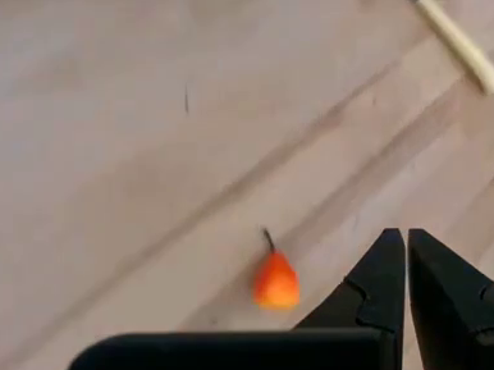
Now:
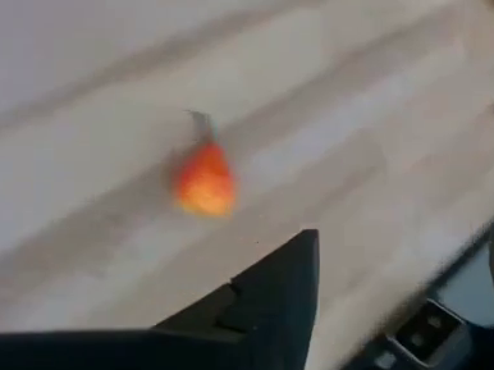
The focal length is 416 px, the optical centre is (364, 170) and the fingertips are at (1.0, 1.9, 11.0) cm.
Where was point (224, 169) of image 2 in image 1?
[290, 269]
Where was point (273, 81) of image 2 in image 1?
[313, 193]
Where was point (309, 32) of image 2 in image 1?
[334, 151]
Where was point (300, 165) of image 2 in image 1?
[345, 254]
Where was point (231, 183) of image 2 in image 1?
[296, 279]
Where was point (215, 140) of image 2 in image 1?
[277, 248]
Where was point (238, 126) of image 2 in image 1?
[293, 233]
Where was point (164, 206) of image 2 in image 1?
[248, 307]
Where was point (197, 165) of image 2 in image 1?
[270, 271]
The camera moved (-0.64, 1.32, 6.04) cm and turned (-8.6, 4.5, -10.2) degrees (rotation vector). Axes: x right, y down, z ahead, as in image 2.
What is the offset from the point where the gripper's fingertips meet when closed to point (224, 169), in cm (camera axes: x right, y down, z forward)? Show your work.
Same point in image 1: (290, 269)
Lens distortion: small
Corrected for the turn = (290, 269) rotated by (8.6, -4.5, 10.2) degrees = (247, 189)
Disparity in x = 247 − 224 = 23 px
Pixels from centre = 247 − 364 = -117 px
Depth = (focal length × move right − pixels from centre × move ahead) ÷ disparity = (416 × (-0.64) − (-117) × 6.04) ÷ 23 = (-266.24 − (-706.68)) ÷ 23 = 440.44 ÷ 23 = 19.1 cm
Right of the camera = (x − centre x) × depth ÷ focal length = (224 − 364) × 19.1 ÷ 416 = -6.4 cm
Down from the camera = (y − centre y) × depth ÷ focal length = (169 − 170) × 19.1 ÷ 416 = 0.0 cm
Offset = (right, down, depth) − fingertips = (-6.4, 0.0, 19.1) − (1.0, 1.9, 11.0) = (-7.4, -1.9, 8.1) cm
Would closing now pinch that exact spot? no
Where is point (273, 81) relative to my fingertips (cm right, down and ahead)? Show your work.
Same point in image 1: (313, 193)
Lens distortion: small
Corrected for the turn = (313, 193) rotated by (8.6, -4.5, 10.2) degrees = (282, 118)
Disparity in y = 118 − 81 = 37 px
Pixels from centre = 118 − 170 = -52 px
Depth = (focal length × move down − pixels from centre × move ahead) ÷ disparity = (416 × 1.32 − (-52) × 6.04) ÷ 37 = (549.12 − (-314.08)) ÷ 37 = 863.2 ÷ 37 = 23.3 cm
Right of the camera = (x − centre x) × depth ÷ focal length = (273 − 364) × 23.3 ÷ 416 = -5.1 cm
Down from the camera = (y − centre y) × depth ÷ focal length = (81 − 170) × 23.3 ÷ 416 = -5.0 cm
Offset = (right, down, depth) − fingertips = (-5.1, -5.0, 23.3) − (1.0, 1.9, 11.0) = (-6.1, -6.9, 12.3) cm
Would closing now pinch that exact spot? no
